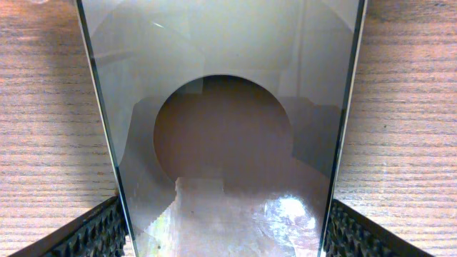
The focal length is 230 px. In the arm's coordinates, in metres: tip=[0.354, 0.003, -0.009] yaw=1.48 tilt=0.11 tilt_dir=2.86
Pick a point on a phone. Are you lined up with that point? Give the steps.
Phone: at (223, 73)
Where the gripper would land: (228, 210)
Gap right in the picture ~ -0.002 m
Gap up in the picture ~ 0.056 m
Picture right, in the arm's axes = (cos(yaw), sin(yaw)) = (cos(1.48), sin(1.48)) = (0.091, 0.996)
Picture up, in the arm's axes = (-sin(yaw), cos(yaw)) = (-0.996, 0.091)
Move = gap right * picture right + gap up * picture up = -0.002 * (0.091, 0.996) + 0.056 * (-0.996, 0.091) = (-0.056, 0.003) m
Goal = tip + move = (0.354, 0.003) + (-0.056, 0.003) = (0.298, 0.006) m
Length of the move = sqrt((-0.056)**2 + 0.003**2) = 0.056 m
Lined up (within 0.02 m)? 0.056 >= 0.02, so no
